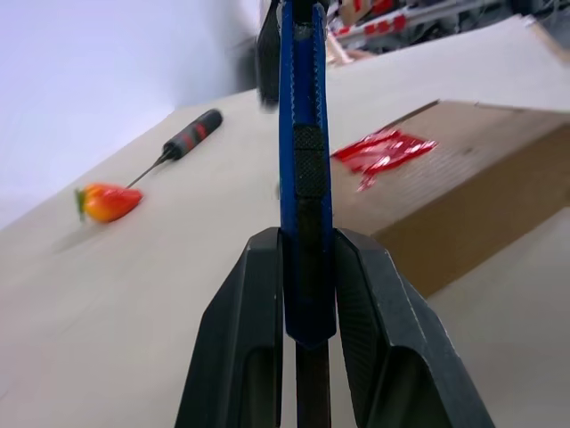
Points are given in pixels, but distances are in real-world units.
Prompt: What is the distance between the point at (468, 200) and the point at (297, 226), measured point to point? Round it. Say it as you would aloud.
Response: Four inches.

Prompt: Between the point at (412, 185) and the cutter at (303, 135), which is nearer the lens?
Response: The cutter at (303, 135).

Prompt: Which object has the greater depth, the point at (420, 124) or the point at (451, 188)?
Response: The point at (420, 124).

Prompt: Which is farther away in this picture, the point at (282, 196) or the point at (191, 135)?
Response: The point at (191, 135).

